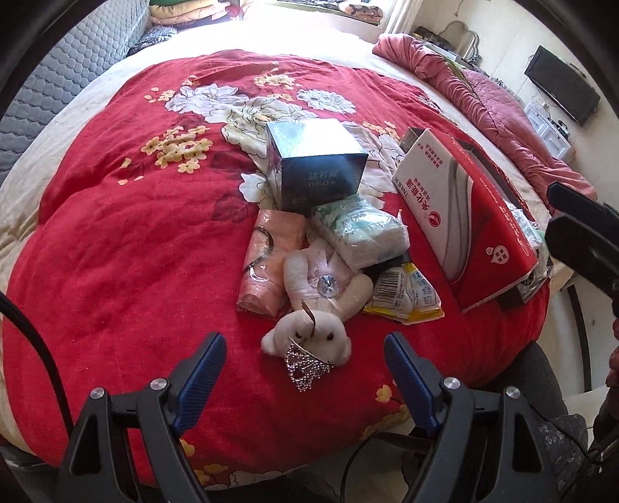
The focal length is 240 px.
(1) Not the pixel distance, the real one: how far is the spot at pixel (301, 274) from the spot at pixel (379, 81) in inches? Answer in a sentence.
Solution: I'd say 24.0 inches.
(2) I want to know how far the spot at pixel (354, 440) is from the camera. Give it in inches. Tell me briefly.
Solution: About 6.2 inches.
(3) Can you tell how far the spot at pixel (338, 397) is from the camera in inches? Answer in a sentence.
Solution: The depth is 5.9 inches.
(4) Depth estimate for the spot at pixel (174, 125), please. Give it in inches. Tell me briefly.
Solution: 9.4 inches, roughly.
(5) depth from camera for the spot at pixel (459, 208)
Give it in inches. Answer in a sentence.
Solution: I'd estimate 7.3 inches.
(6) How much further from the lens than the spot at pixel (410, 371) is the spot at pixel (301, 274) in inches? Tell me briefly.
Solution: Approximately 3.1 inches.
